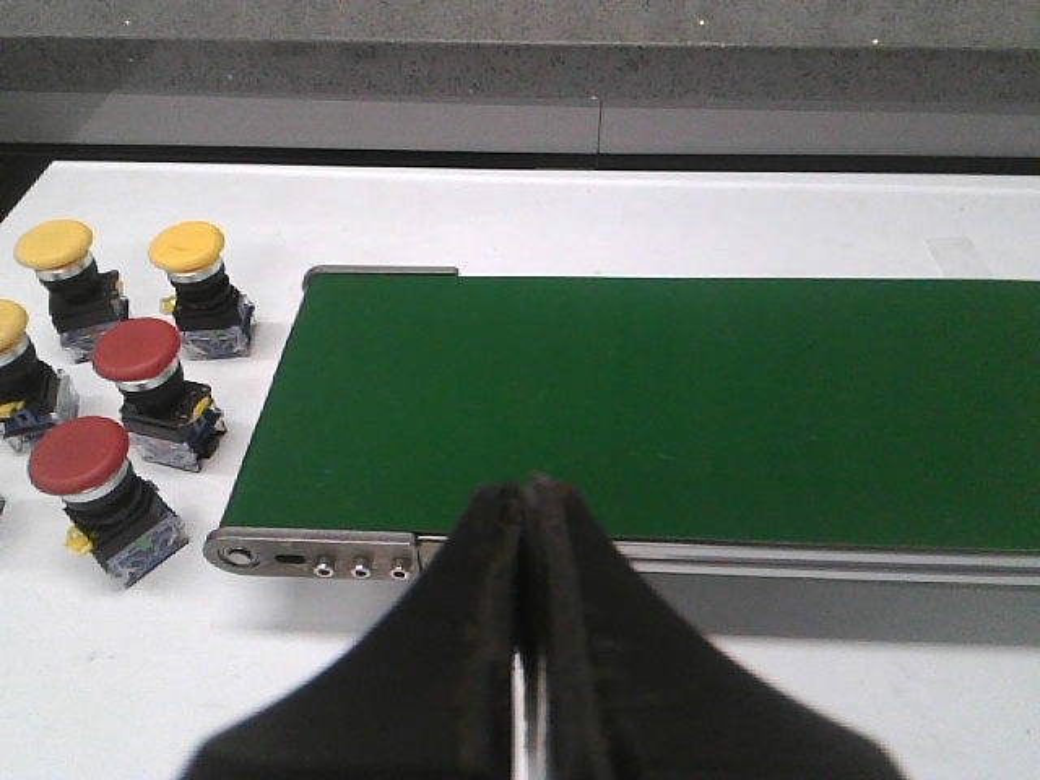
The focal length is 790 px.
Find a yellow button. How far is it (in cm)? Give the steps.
Pixel: (186, 247)
Endpoints: (150, 247), (221, 247)
Size in the image = 221 - 150 = 71 px
Actual size: about 3.6 cm
Distance from the camera = focal length * actual size / size in the image = 790 * 3.6 / 71 = 40.1 cm
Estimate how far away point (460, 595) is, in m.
0.080
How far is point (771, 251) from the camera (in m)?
0.519
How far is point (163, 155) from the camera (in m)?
0.606
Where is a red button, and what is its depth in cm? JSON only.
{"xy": [82, 454], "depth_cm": 32.0}
